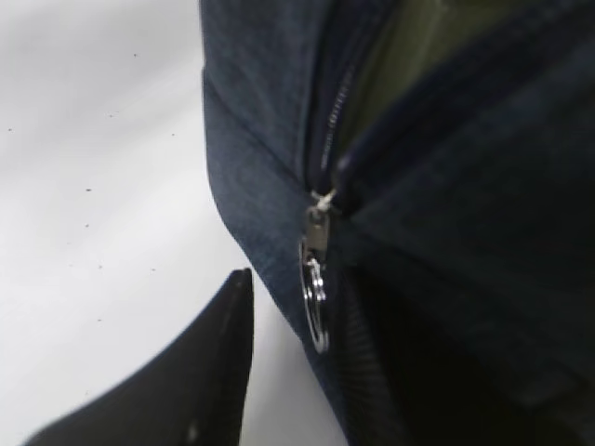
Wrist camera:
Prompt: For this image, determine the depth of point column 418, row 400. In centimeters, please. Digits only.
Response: 6.5

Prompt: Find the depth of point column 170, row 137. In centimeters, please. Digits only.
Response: 22.3

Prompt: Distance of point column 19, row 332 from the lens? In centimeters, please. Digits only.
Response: 16.8

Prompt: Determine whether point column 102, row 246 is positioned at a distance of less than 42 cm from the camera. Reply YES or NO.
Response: YES

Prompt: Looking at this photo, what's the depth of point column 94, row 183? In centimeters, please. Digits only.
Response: 20.7

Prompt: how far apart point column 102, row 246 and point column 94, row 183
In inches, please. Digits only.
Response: 1.4

